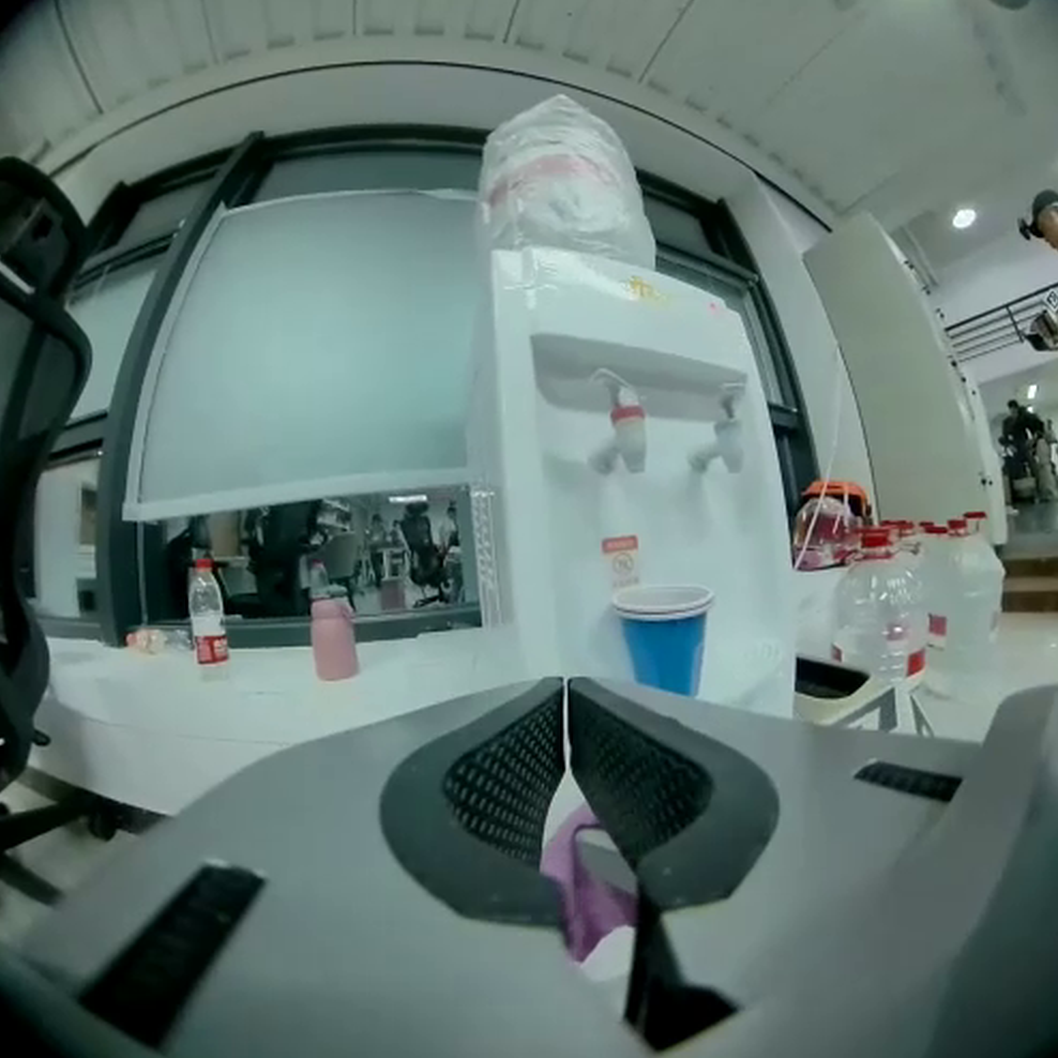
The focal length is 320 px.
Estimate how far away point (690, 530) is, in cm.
29.3
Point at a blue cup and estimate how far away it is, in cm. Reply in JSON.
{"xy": [664, 622], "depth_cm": 19.7}
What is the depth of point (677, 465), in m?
0.296
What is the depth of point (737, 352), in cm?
29.9
